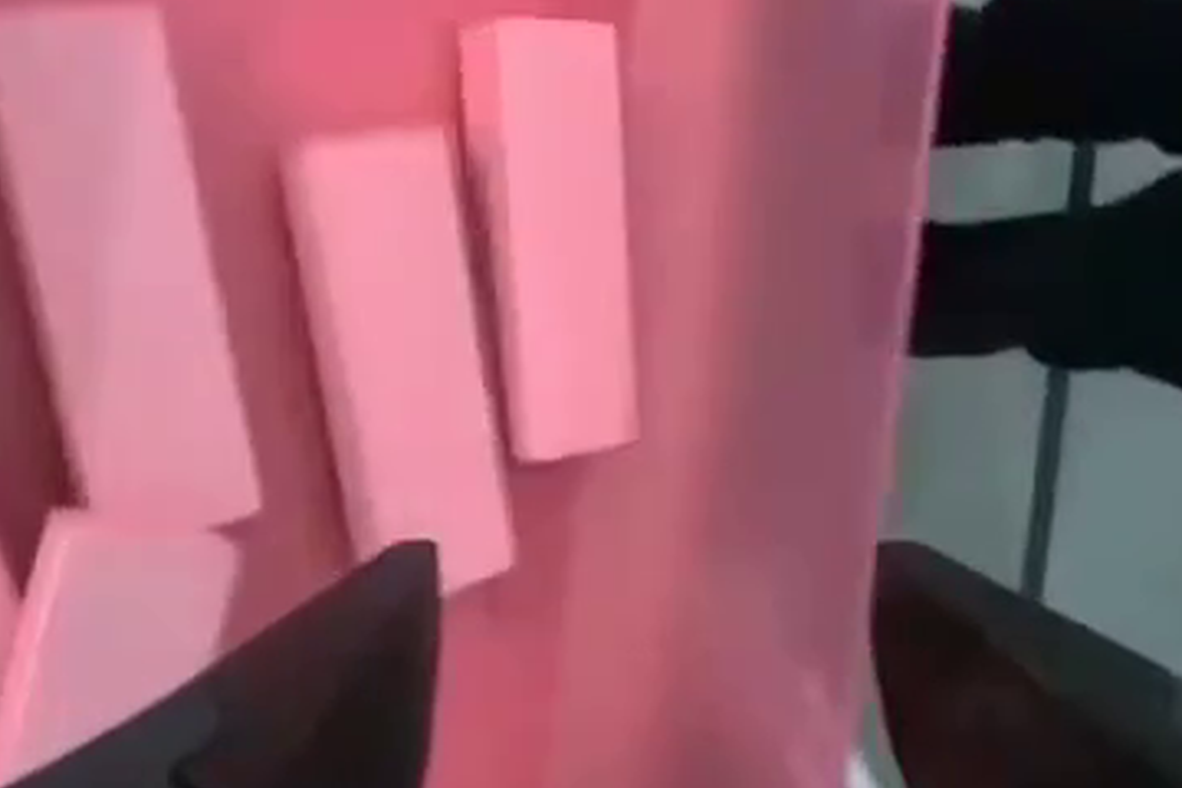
(1) Looking at the picture, what's the actual width of the small pink block near x=90, y=139?
Solution: About 2.4 cm, judging by the image.
(2) please estimate depth for the small pink block near x=90, y=139
Solution: I'd say 14.3 cm.
(3) Estimate the physical length of the small pink block near x=90, y=139 from the picture.
Solution: It comes to about 7.2 cm.
